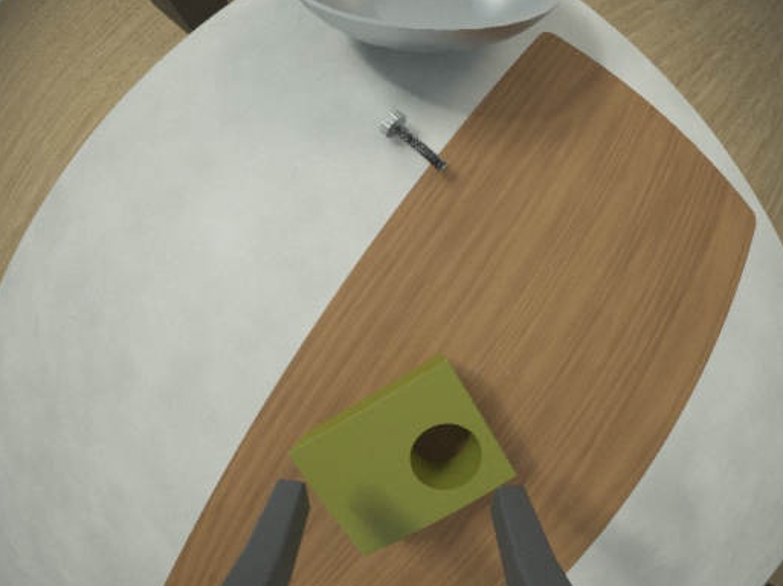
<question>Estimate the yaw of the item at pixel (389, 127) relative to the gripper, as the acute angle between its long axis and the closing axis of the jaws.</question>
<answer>43°.</answer>
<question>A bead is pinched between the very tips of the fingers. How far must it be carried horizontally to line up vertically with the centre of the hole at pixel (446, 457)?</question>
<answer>0.018 m.</answer>
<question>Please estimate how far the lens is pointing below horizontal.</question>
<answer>84°.</answer>
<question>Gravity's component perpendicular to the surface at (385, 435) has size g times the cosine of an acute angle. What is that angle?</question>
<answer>0°.</answer>
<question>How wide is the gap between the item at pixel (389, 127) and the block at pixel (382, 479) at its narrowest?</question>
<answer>0.087 m.</answer>
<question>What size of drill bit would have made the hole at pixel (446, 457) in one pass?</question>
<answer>0.029 m.</answer>
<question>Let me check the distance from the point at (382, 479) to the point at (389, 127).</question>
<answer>0.160 m.</answer>
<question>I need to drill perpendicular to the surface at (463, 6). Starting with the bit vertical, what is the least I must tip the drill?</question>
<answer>0°.</answer>
